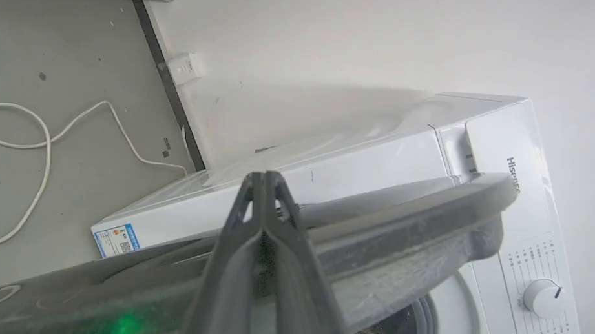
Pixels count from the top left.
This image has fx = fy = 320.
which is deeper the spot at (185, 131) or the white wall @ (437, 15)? spot at (185, 131)
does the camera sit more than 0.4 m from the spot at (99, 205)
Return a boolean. True
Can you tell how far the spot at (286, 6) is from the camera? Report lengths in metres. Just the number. 1.057
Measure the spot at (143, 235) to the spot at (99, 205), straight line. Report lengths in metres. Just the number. 0.169
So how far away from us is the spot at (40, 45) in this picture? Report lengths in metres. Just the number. 0.684
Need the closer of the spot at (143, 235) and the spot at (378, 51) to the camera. spot at (143, 235)
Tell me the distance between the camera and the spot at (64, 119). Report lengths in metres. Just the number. 0.701
